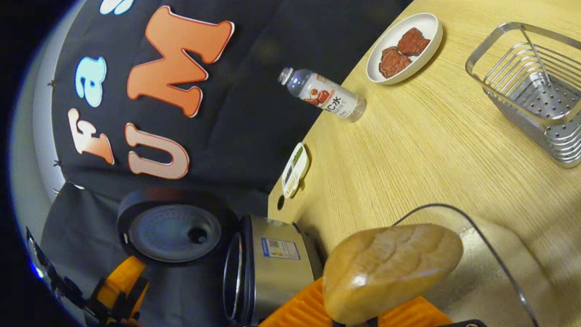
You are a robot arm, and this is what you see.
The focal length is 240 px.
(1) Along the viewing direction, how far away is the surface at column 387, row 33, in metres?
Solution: The camera is 0.437 m from the surface at column 387, row 33.
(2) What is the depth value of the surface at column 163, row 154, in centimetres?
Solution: The surface at column 163, row 154 sits about 84.2 cm away.
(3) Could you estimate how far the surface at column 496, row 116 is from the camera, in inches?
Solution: Its depth is about 7.0 in.
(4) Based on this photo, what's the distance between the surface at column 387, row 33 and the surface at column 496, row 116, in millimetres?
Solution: 387 mm
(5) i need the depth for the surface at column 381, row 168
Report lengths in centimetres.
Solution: 35.5 cm from the camera.
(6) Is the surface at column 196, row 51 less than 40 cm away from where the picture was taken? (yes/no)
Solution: no
